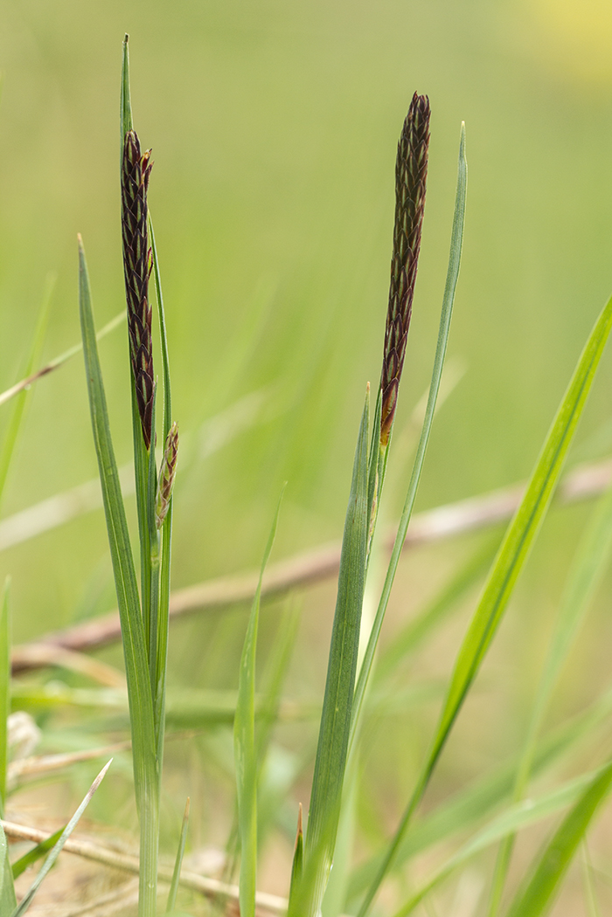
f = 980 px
range to the dark flower spike at (405, 250) = 8.4 cm
range to the thin grass blade at (424, 431) = 9.4 cm
range to the point at (349, 622) = 9.2 cm
range to the point at (142, 699) = 9.0 cm
